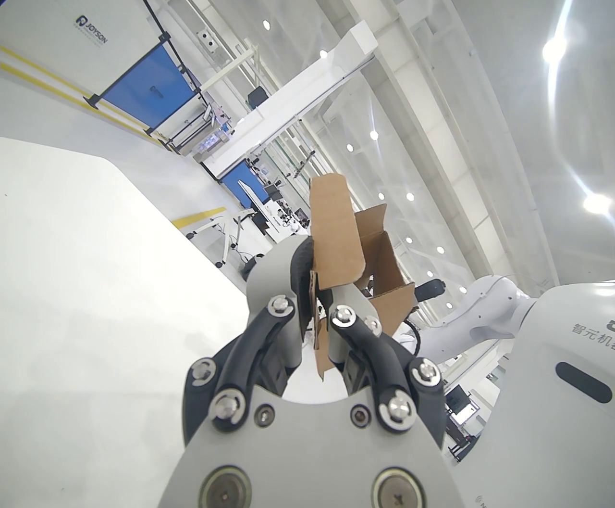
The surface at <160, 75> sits 269.0 centimeters from the camera.
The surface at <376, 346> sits 8.0 centimeters from the camera.
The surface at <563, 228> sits 305.5 centimeters from the camera.
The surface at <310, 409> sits 6.1 centimeters from the camera.
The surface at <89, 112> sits 219.8 centimeters from the camera.
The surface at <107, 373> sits 21.3 centimeters from the camera.
